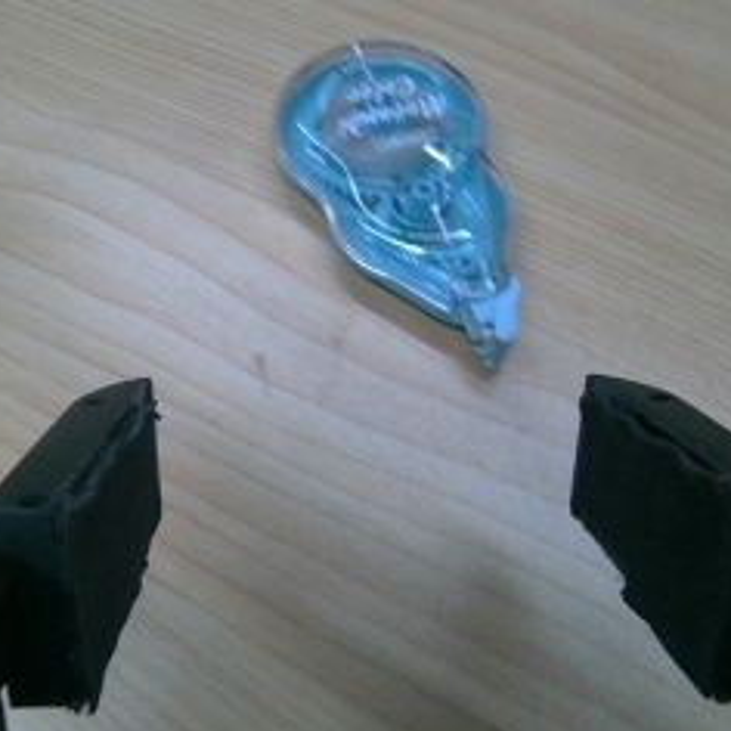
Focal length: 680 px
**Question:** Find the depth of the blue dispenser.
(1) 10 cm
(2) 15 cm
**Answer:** 2

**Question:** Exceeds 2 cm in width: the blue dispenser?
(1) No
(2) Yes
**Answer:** 2

